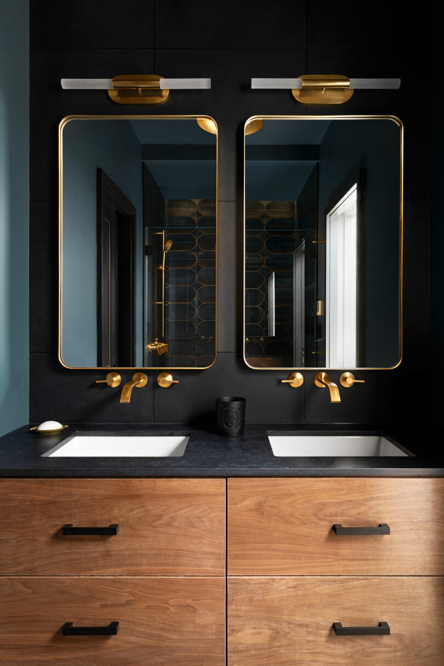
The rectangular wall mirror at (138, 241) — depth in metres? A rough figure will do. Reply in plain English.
Somewhere near 2.1 m.
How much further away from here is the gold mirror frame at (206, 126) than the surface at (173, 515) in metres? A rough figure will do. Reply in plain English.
About 0.5 m.
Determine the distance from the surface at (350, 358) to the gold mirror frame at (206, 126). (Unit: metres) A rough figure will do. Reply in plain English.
roughly 1.0 m
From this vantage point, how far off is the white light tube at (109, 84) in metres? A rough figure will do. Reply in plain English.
It's about 2.0 m away.
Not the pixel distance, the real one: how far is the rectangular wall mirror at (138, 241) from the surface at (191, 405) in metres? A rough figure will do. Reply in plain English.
Estimated: 0.6 m.
